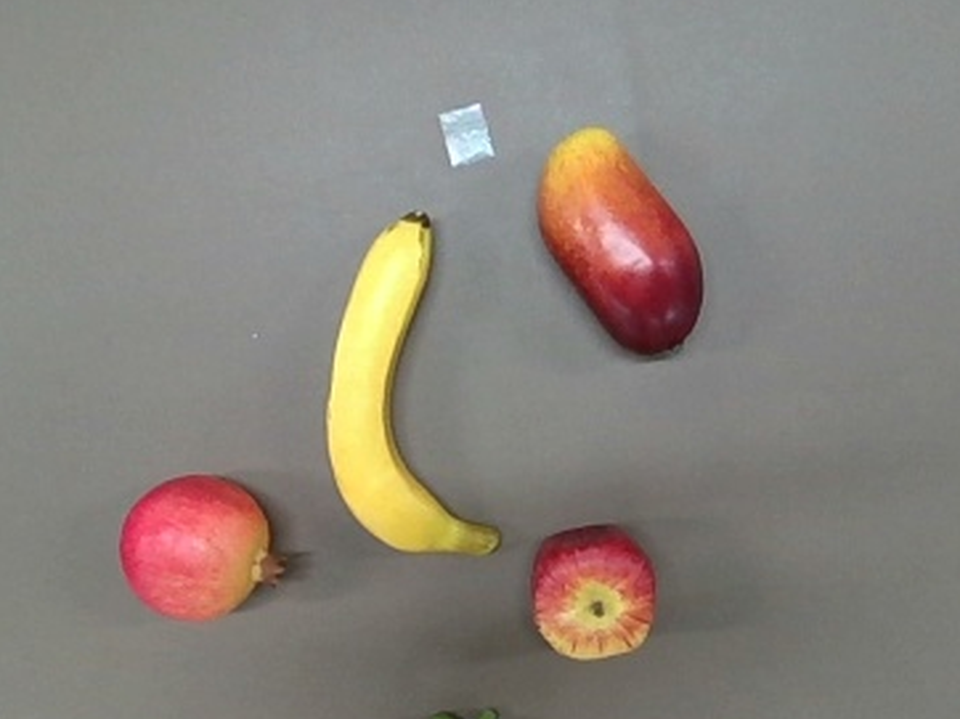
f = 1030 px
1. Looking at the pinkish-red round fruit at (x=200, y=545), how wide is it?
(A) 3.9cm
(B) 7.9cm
B
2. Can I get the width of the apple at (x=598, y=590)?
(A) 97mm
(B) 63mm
B
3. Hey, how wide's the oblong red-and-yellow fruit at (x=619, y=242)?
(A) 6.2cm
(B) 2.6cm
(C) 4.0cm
A
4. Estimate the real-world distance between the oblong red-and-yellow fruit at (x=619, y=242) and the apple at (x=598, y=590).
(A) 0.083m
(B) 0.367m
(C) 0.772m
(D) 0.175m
D
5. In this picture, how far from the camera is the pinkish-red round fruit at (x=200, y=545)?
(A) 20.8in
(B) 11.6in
A
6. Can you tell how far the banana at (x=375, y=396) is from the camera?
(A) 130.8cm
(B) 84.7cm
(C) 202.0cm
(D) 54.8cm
D
